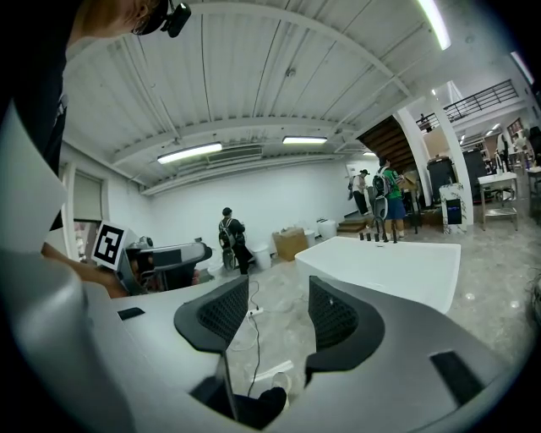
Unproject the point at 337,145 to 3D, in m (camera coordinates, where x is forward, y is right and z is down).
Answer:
(3.581, 1.972, -2.272)

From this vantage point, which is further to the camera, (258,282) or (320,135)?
(320,135)

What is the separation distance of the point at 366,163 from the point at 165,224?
27.139ft

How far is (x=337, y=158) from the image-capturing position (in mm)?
4279

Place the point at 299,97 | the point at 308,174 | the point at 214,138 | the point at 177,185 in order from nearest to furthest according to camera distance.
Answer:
the point at 299,97
the point at 214,138
the point at 177,185
the point at 308,174

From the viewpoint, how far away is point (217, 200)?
325.3 cm

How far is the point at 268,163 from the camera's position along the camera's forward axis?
330.4cm

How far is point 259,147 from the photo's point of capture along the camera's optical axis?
2.74m

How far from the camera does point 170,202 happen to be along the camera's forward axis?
2867 mm

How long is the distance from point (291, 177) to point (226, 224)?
2.51 meters

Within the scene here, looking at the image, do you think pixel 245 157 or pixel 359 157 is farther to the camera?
pixel 359 157

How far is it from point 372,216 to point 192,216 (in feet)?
17.20

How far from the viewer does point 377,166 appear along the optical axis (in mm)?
5617

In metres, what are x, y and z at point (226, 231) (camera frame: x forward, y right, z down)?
(2.456, -0.984, 0.311)

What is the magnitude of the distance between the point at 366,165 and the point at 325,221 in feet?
13.68

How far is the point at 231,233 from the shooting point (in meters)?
2.50

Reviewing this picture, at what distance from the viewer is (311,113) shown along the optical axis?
216.9 cm

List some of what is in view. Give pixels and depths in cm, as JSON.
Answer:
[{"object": "tub", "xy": [388, 265], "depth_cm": 71.8}]
